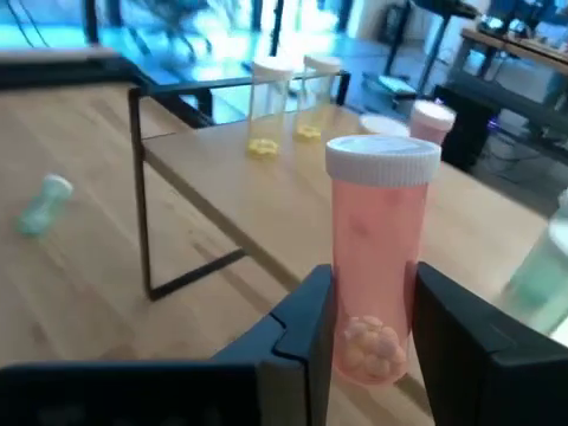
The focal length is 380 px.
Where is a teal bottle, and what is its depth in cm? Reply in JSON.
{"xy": [42, 204], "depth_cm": 36.0}
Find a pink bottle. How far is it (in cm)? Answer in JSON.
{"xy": [374, 260], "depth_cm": 8.8}
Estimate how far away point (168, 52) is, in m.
3.185
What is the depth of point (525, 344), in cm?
6.2
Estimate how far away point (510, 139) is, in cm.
299.4
